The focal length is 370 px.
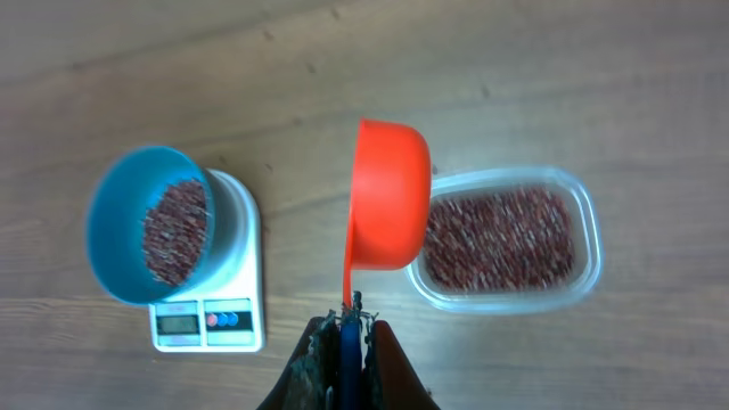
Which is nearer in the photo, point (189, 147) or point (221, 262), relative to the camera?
point (221, 262)

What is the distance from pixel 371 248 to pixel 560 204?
262 mm

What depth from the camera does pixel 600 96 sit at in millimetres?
369

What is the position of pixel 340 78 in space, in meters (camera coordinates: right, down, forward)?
(-0.027, -0.155, 0.458)

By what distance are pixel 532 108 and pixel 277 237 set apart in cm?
32.2

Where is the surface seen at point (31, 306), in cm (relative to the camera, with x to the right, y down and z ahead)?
(-49.8, 15.6, 55.2)

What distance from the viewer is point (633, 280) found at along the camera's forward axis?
33.8 cm

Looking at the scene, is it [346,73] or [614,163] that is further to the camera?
[346,73]

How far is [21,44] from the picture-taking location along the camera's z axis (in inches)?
25.76

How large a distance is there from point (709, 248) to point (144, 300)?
54.4cm

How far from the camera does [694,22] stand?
0.356 meters

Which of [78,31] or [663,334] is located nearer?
[663,334]

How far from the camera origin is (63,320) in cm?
53.0

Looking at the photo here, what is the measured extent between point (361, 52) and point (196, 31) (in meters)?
0.265

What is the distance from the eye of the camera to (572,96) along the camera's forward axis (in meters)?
0.377

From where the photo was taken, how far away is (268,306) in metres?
0.440

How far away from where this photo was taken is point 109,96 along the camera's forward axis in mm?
571

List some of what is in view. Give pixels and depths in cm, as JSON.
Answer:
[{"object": "display", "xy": [177, 325], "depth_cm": 45.3}]
